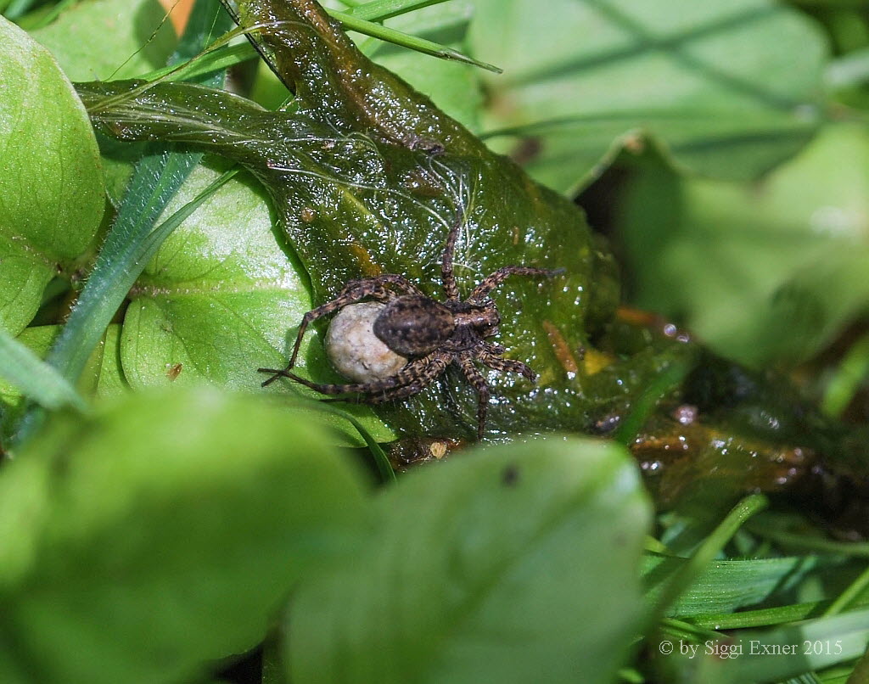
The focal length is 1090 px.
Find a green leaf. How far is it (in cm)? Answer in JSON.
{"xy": [220, 299], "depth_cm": 5.1}
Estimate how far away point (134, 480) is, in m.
0.035
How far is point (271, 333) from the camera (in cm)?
5.2
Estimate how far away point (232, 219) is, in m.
0.052
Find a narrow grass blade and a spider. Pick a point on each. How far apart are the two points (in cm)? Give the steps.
Narrow grass blade: pixel (406, 41), depth ≈ 5.1 cm
Spider: pixel (425, 333), depth ≈ 5.5 cm
Gap in the image plane ≈ 1.4 cm
Depth gap = 5.5 − 5.1 = 0.4 cm
Distance = √(gap in the image plane² + depth gap²) = √(1.4² + 0.4²) = 1.5 cm
